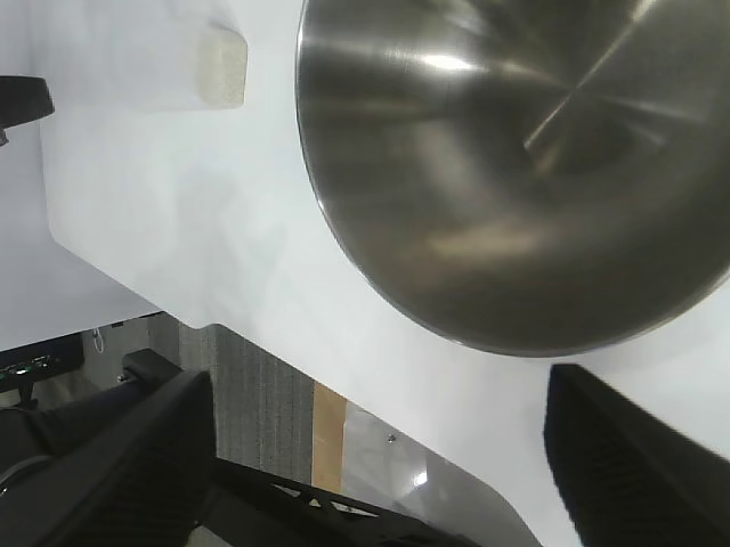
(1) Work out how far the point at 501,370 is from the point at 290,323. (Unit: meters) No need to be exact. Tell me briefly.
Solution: They're about 0.16 m apart.
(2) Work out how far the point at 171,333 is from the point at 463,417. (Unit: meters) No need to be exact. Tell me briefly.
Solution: They're about 1.86 m apart.
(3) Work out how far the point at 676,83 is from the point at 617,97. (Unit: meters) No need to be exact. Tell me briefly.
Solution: They're about 0.02 m apart.
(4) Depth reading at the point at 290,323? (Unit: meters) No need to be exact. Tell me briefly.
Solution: Looks like 0.41 m.
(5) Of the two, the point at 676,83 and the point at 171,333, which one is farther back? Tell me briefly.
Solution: It's the point at 171,333.
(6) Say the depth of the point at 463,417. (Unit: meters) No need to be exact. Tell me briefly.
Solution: I'd estimate 0.32 m.
